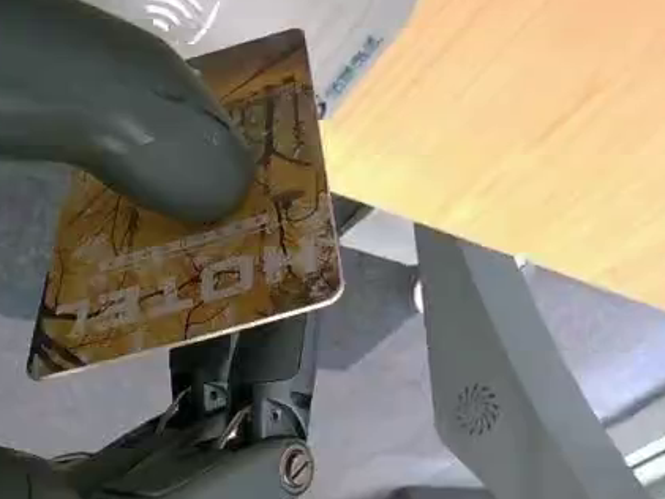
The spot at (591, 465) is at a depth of one hundred seven centimetres.
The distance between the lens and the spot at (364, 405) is two hundred one centimetres.
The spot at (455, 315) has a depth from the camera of one hundred twenty-four centimetres.
